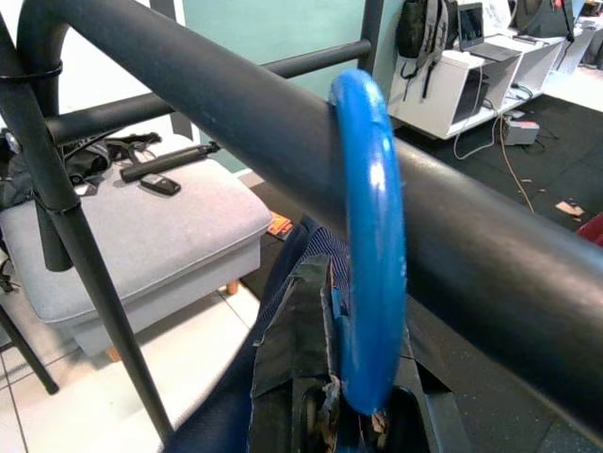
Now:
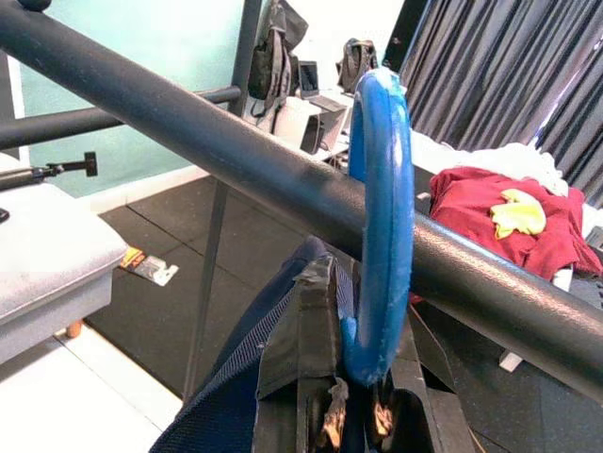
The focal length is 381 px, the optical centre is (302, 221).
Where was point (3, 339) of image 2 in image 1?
[177, 291]
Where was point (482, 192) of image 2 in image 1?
out of view
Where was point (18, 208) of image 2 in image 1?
[187, 181]
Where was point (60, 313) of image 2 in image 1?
[219, 273]
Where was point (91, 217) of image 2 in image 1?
[243, 189]
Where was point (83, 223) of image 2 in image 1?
[236, 194]
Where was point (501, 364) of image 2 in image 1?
out of view
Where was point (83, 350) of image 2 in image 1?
[238, 306]
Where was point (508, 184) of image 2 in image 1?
out of view
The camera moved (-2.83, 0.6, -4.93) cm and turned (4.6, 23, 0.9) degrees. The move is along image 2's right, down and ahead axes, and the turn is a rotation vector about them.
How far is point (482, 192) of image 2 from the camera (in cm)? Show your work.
Same point in image 1: out of view, so can't triangulate
Estimated depth ≈ 134.2 cm
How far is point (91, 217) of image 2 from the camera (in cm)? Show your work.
Same point in image 1: (243, 189)
Lens distortion: small
With the camera's turn undone = (243, 189) rotated by (-4.6, -23, -0.9) degrees = (66, 220)
Shift in x = 66 − 91 = -25 px
Pixels from centre = 66 − 302 = -236 px
Depth = (focal length × move right − pixels from centre × move ahead) / shift = (381 × (-2.83) − (-236) × (-4.93)) / (-25) = (-1078.23 − 1163.48) / (-25) = -2241.71 / (-25) = 89.7 cm
